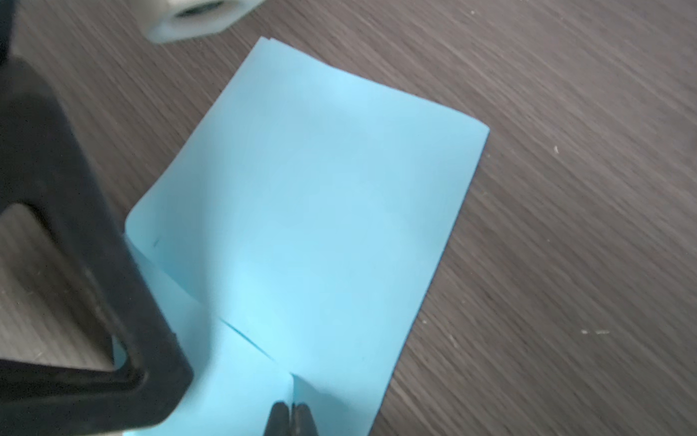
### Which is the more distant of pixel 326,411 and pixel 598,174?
pixel 598,174

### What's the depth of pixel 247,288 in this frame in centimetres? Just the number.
10.5

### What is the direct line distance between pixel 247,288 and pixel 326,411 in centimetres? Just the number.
4.2

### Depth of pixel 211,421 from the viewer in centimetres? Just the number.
9.1

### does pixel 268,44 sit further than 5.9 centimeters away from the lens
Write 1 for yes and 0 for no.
1

